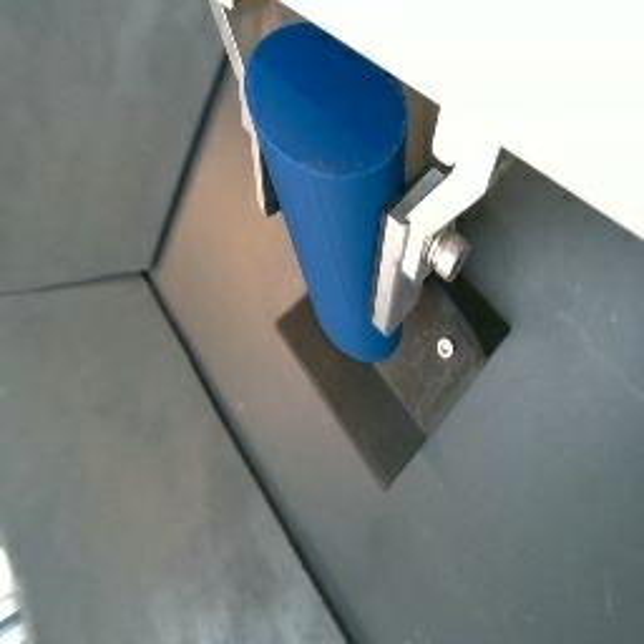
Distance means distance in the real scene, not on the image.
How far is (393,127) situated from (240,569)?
0.320m

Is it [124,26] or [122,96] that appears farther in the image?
[122,96]

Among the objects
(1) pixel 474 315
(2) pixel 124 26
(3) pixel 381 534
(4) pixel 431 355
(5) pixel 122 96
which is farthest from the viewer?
(5) pixel 122 96

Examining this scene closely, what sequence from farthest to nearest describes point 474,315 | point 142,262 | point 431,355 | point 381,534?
point 142,262 > point 381,534 > point 431,355 > point 474,315

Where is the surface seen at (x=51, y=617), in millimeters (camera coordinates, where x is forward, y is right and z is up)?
(331, -224, -189)

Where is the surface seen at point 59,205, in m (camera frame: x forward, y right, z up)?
(0.397, -0.261, 0.090)

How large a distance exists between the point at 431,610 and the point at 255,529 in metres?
0.153

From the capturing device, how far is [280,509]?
1.186 ft

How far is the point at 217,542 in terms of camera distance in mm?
346

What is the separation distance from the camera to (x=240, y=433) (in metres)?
0.382

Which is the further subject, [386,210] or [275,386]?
[275,386]

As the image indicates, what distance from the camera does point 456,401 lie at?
0.859ft

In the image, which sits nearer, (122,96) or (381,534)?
(381,534)

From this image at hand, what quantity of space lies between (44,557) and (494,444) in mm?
382

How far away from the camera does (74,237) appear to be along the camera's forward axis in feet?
1.353

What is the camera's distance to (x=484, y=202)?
243mm

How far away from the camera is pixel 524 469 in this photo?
0.797 ft

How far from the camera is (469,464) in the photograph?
0.261 m

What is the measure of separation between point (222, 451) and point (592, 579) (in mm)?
289

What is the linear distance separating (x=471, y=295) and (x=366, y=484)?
0.465 feet

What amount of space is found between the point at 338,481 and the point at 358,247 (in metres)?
0.231

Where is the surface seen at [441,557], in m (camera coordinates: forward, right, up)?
(0.278, 0.090, -0.126)

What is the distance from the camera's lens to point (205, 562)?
1.117 ft
